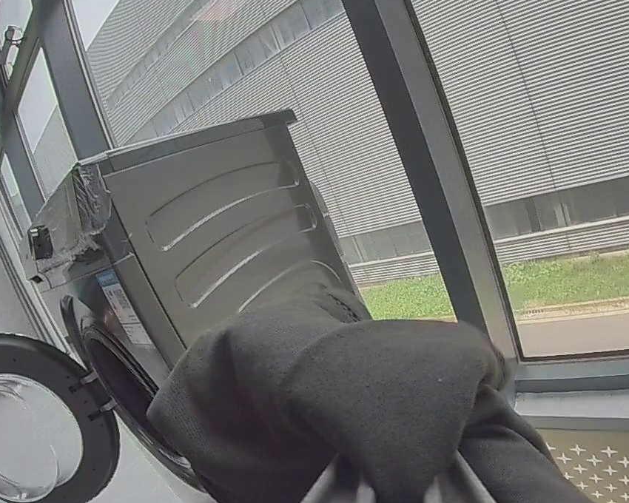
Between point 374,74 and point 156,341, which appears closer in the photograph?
point 156,341

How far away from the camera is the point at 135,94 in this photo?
1443 mm

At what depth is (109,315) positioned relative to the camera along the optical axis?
525 mm

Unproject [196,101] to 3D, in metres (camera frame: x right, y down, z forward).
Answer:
(-0.406, -0.492, 1.232)

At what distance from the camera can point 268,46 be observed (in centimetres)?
96.4

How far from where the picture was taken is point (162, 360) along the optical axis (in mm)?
478

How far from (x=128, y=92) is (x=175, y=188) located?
125.8 cm

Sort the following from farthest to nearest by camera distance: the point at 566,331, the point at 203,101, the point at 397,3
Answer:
the point at 203,101
the point at 566,331
the point at 397,3

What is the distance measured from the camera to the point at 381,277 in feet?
3.422

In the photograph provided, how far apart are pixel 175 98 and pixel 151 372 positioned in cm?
107.7

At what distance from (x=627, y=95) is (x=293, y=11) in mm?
787

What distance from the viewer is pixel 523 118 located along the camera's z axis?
2.121ft

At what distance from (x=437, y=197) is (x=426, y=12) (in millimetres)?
375

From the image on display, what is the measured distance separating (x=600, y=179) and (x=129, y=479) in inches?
67.00

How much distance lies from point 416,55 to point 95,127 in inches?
62.11

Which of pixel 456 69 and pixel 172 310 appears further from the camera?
pixel 456 69

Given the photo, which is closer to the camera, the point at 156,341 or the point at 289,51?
the point at 156,341

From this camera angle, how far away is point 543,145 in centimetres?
64.7

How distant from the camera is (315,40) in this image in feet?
2.850

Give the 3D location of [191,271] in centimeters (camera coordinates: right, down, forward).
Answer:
(-16.6, 2.7, 51.7)

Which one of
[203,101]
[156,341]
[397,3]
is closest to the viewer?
[156,341]

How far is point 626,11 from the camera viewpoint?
0.447m

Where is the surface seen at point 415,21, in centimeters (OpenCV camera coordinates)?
(19.1, -46.9, 68.3)
